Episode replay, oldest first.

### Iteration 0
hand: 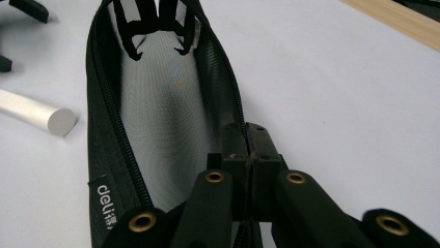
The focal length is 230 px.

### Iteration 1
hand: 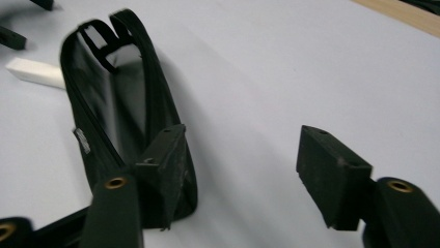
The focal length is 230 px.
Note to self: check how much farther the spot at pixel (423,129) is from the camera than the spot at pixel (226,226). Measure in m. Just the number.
0.039

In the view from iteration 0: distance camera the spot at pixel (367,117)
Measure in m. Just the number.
0.216

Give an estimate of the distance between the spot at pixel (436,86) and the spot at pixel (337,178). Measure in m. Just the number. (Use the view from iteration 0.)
0.159

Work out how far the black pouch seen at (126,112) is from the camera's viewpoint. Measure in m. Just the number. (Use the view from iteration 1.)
0.234

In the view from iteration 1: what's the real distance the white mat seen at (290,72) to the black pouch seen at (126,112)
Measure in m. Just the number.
0.186

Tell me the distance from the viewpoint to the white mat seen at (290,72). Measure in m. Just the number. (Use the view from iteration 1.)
0.260

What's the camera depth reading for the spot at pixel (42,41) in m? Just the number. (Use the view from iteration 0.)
0.290

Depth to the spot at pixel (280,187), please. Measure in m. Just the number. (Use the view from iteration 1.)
0.189

